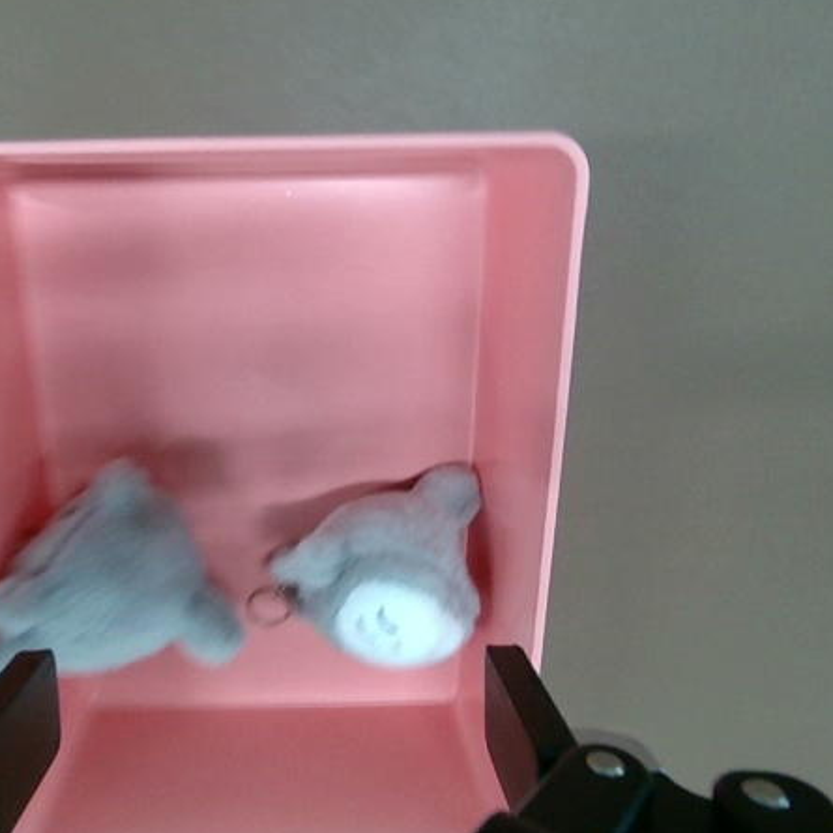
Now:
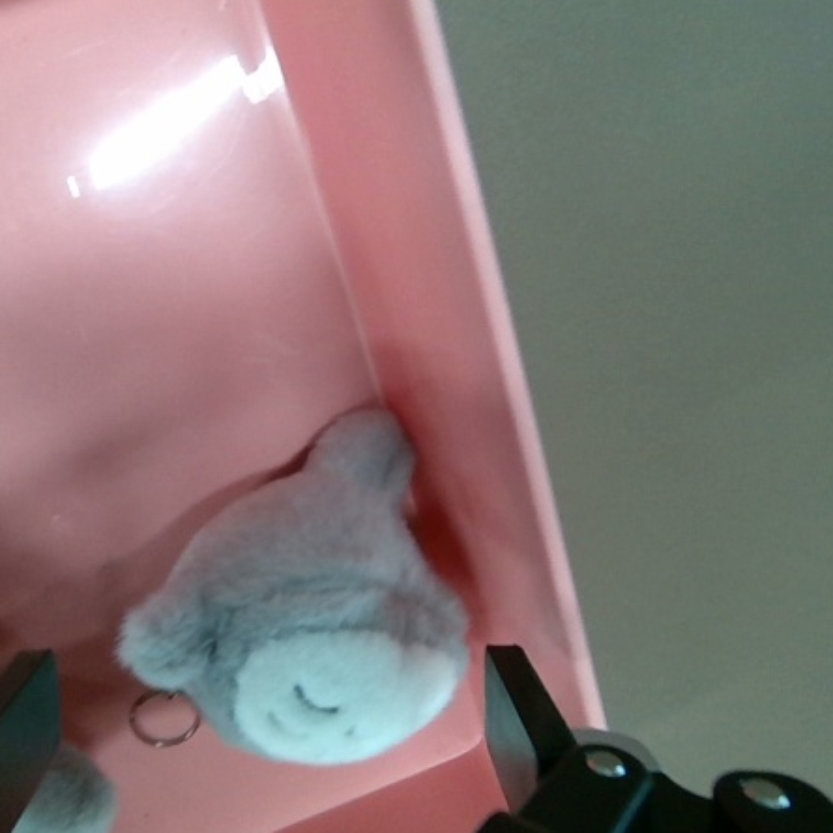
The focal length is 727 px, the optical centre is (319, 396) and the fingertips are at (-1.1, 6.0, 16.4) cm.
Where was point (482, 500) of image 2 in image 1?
[512, 547]
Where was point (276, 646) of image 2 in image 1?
[377, 584]
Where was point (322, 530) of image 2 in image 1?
[419, 531]
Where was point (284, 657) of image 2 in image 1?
[379, 591]
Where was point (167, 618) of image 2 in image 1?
[324, 548]
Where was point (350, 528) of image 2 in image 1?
[434, 535]
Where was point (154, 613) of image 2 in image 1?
[317, 543]
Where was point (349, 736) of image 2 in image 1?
[396, 646]
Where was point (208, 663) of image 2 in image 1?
[336, 580]
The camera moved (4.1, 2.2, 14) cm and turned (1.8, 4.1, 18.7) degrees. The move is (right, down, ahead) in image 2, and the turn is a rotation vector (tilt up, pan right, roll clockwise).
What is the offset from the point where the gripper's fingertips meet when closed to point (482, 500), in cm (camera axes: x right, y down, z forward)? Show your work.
Same point in image 1: (512, 547)
Lens distortion: small, but the shift is too small to rely on once the turn is undone
Estimated depth ≈ 20.3 cm
Right of the camera = (x - centre x) · depth / focal length = (482 - 319) · 20.3 / 727 = 4.6 cm
Down from the camera = (y - centre y) · depth / focal length = (500 - 396) · 20.3 / 727 = 2.9 cm
From the fingertips = (right, down, depth) - fingertips = (4.6, 2.9, 20.3) - (-1.1, 6.0, 16.4) = (5.7, -3.1, 3.9) cm
Is that point where the fingertips would close? no
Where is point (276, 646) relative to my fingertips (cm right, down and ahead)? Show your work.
Same point in image 1: (377, 584)
Lens distortion: small
Without the rotation = (377, 584) rotated by (-1.8, -4.1, -18.7) degrees = (387, 587)
Parallax in x = 387 - 276 = 111 px
Pixels from centre = 387 - 319 = 68 px
Depth = (focal length · move right - pixels from centre · move ahead) / parallax = (727 · 4.1 - 68 · 14) / 111 = (2980.7 - 952) / 111 = 2028.7 / 111 = 18.3 cm
Right of the camera = (x - centre x) · depth / focal length = (276 - 319) · 18.3 / 727 = -1.1 cm
Down from the camera = (y - centre y) · depth / focal length = (646 - 396) · 18.3 / 727 = 6.3 cm
From the fingertips = (right, down, depth) - fingertips = (-1.1, 6.3, 18.3) - (-1.1, 6.0, 16.4) = (0.0, 0.3, 1.9) cm
Is that point where the fingertips would close? no
